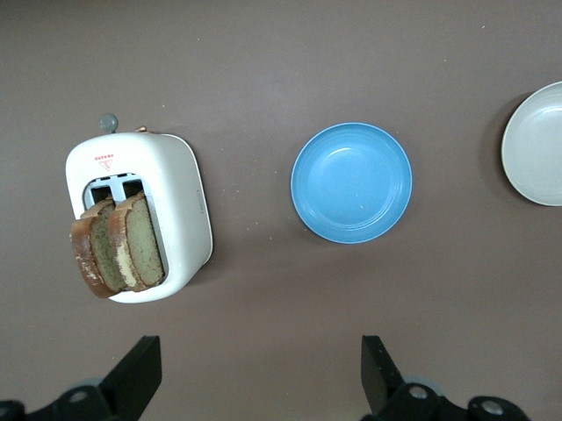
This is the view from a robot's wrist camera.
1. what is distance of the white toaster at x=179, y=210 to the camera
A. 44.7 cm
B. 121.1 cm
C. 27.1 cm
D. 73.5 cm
A
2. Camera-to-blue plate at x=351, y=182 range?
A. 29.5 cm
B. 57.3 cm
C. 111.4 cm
B
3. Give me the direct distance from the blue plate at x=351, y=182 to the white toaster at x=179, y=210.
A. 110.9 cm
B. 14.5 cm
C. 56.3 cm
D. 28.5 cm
D
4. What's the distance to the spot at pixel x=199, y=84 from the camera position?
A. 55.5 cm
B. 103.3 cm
A
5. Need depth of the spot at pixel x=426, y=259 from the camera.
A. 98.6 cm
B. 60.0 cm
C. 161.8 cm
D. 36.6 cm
B
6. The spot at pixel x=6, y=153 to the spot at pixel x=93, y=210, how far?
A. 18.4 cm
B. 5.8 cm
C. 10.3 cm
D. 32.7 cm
D
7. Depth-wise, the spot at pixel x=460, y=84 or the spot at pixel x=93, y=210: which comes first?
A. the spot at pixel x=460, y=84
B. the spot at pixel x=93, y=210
B
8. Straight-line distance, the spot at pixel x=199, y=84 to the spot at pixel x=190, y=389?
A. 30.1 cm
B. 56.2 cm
B
